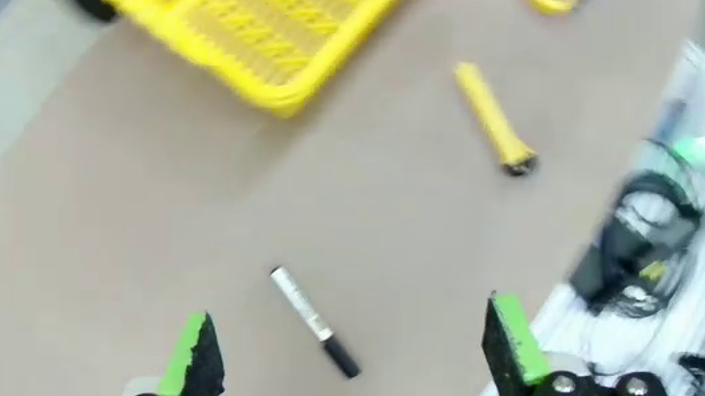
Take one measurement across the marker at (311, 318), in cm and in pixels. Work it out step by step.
Physical span: about 13.7 cm
Opposite edges: (275, 269), (355, 377)
Apparent span = sqrt((355 - 275)^2 + (377 - 269)^2) = 134 px
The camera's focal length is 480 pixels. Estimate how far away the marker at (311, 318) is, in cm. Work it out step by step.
Depth = focal length * physical span / apparent span = 480 * 13.7 / 134 = 49.1 cm
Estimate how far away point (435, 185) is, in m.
0.507
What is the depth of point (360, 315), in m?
0.479
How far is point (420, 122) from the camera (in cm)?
51.8
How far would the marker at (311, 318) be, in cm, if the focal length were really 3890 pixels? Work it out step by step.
Depth = focal length * physical span / apparent span = 3890 * 13.7 / 134 = 397.7 cm
